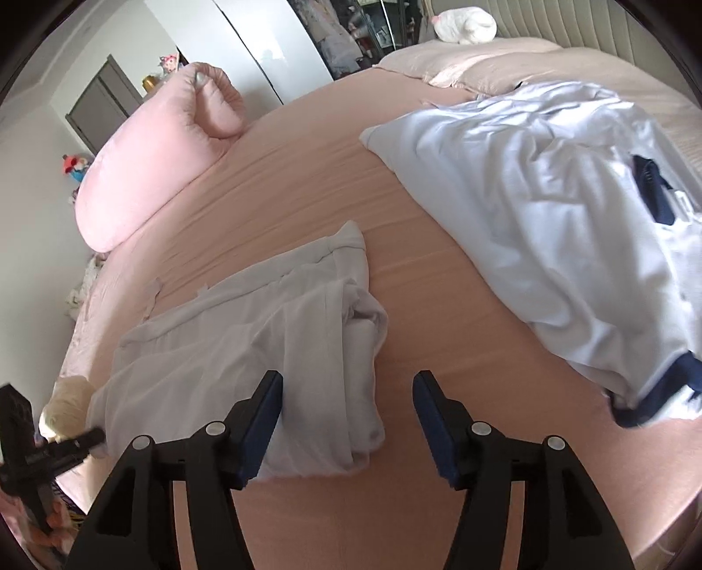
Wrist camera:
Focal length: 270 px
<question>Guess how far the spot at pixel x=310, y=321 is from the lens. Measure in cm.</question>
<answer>11.7 cm</answer>
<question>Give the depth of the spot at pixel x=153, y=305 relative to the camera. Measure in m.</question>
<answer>0.331 m</answer>
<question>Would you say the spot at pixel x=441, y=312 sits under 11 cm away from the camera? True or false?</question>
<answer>False</answer>
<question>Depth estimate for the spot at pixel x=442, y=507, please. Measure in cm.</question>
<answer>9.0 cm</answer>
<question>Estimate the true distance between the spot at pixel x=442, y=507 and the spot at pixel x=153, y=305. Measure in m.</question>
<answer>0.427 m</answer>
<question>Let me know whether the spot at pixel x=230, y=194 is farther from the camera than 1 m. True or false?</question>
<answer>False</answer>
